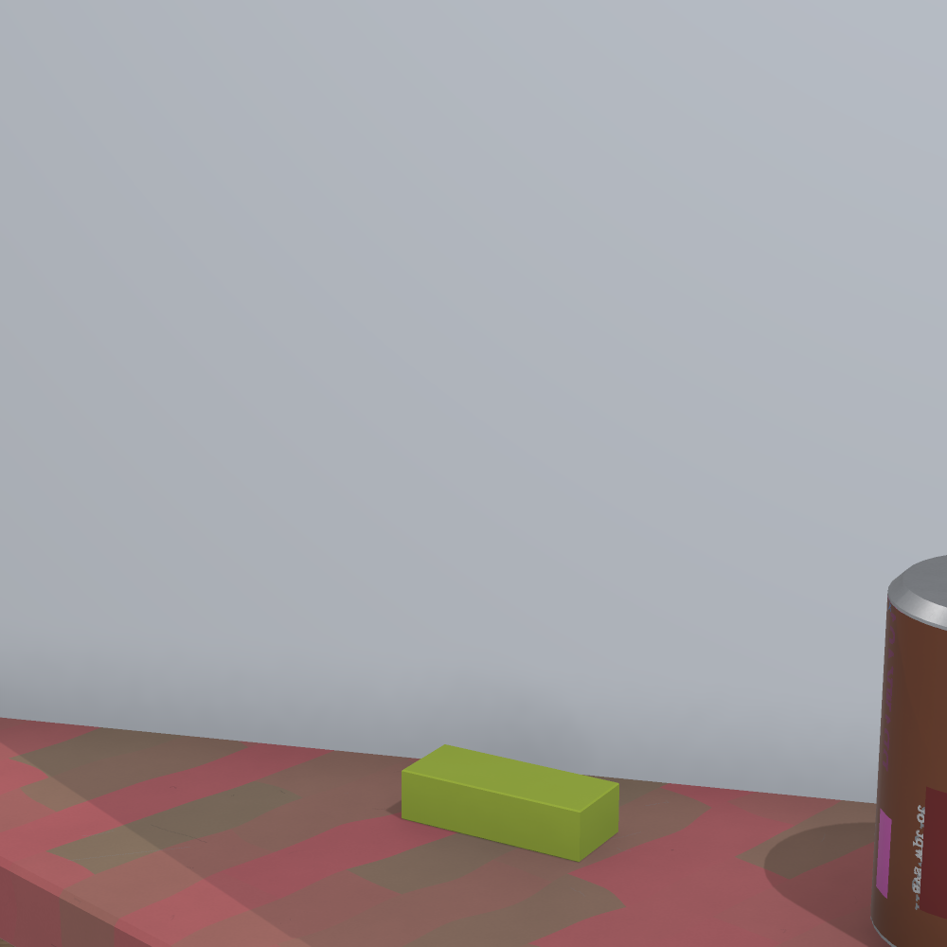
Query: Quick one: the block at (510, 802) nearer the lens than pixel (942, 774)? Answer yes or no.
Result: no
Query: So how far away from us is pixel (36, 278) in this picture? No need to be exact. Spell it out.
Result: seventy-nine centimetres
Query: Depth of pixel (593, 98) from the viewer? No need to be exact. Spell it out.
Result: seventy-three centimetres
